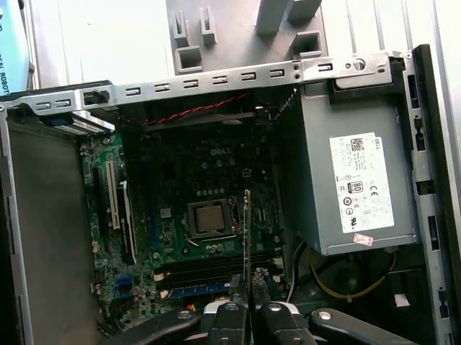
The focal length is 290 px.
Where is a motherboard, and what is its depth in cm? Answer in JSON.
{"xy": [166, 188], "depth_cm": 37.0}
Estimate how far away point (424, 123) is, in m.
0.220
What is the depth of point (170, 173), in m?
0.370
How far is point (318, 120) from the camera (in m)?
0.230
